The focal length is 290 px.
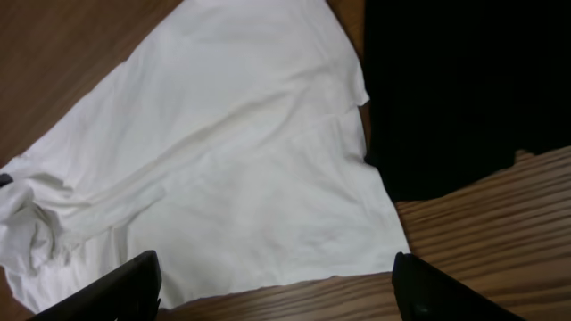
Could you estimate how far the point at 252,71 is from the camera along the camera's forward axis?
28.5 centimetres

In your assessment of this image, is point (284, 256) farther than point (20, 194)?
No

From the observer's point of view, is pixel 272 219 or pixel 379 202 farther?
pixel 272 219

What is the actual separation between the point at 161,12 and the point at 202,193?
0.202m

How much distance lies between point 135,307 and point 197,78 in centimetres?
26.6

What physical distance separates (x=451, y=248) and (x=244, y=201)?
0.676ft

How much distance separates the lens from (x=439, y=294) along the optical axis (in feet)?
0.229

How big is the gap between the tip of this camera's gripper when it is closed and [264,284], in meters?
0.261

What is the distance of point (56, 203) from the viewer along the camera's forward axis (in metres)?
0.433

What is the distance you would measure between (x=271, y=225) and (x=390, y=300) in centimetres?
14.0

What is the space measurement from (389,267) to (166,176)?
10.52 inches

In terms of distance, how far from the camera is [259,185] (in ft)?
1.015

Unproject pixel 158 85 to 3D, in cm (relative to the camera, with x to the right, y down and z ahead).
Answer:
(-14.1, -8.4, 32.6)

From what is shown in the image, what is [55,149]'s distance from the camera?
1.340 ft

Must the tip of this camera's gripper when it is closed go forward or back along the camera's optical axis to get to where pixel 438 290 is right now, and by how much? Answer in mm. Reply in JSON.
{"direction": "back", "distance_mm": 25}

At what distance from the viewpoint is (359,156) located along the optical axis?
26.8 centimetres

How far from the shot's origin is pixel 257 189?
1.022 feet

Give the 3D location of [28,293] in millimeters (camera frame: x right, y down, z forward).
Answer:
(-451, 239, 510)

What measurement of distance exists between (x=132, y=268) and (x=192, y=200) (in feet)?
0.907

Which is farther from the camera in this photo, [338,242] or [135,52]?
[135,52]

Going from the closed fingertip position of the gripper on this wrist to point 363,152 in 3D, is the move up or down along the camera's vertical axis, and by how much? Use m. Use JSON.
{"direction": "up", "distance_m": 0.041}

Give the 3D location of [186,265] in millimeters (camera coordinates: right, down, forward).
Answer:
(-123, 135, 369)

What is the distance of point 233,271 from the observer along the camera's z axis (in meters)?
0.344

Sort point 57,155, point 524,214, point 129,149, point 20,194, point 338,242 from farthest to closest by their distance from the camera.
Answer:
point 20,194, point 57,155, point 129,149, point 338,242, point 524,214

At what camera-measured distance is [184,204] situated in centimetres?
35.0

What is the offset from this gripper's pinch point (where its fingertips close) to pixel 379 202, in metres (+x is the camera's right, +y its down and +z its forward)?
(0.090, 0.006, 0.175)

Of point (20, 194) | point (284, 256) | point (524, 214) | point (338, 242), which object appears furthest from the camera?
point (20, 194)
